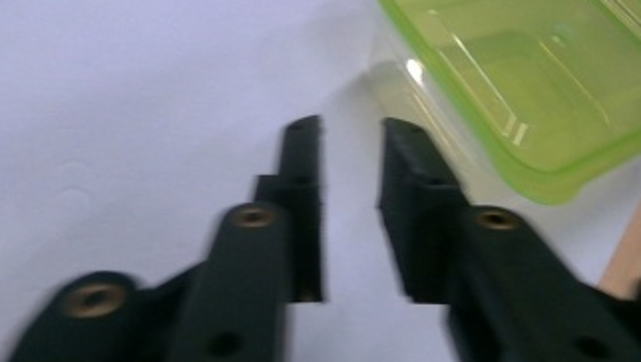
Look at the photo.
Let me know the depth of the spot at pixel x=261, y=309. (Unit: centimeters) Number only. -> 5.6
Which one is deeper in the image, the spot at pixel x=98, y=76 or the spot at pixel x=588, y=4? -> spot at pixel x=588, y=4
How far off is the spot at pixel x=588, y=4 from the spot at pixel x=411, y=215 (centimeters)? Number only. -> 22.2
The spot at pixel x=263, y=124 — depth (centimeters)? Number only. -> 18.1
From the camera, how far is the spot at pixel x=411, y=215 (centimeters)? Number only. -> 8.2
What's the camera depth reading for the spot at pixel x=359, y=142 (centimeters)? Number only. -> 19.0
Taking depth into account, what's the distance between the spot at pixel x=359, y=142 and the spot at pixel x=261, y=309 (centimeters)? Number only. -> 14.0
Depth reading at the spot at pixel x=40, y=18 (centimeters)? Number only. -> 17.6
